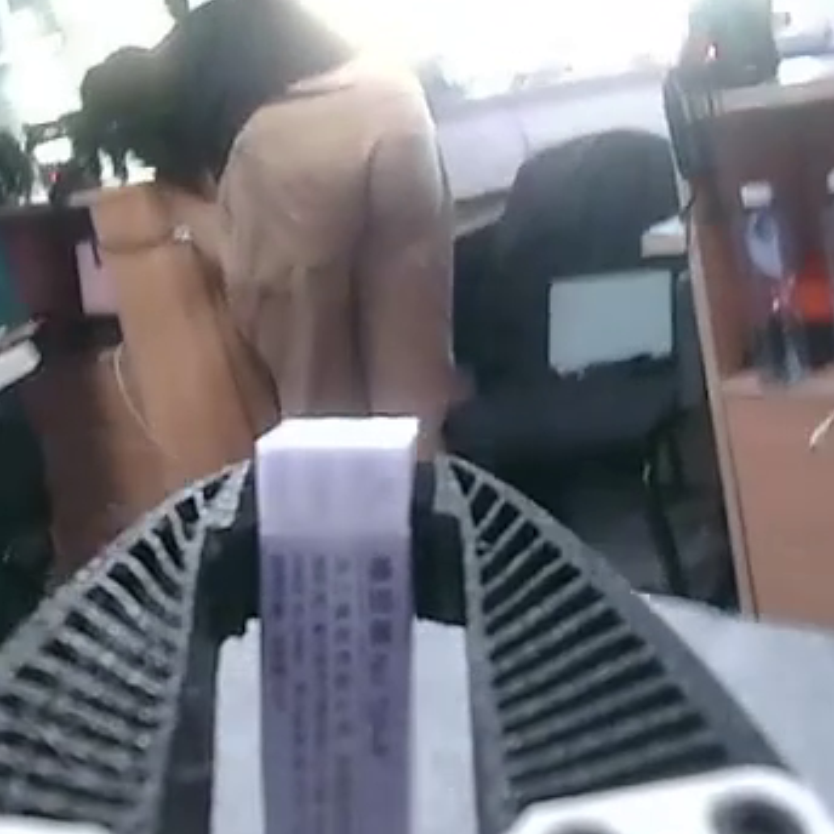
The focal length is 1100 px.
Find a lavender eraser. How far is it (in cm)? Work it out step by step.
Pixel: (333, 478)
Edges: (263, 660), (410, 660)
Apparent span = 410 - 263 = 147 px
Physical span ≈ 1.7 cm
Depth = focal length * physical span / apparent span = 1100 * 1.7 / 147 = 12.7 cm
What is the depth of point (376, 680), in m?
0.123
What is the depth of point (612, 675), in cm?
9.5
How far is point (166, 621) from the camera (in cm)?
10.3
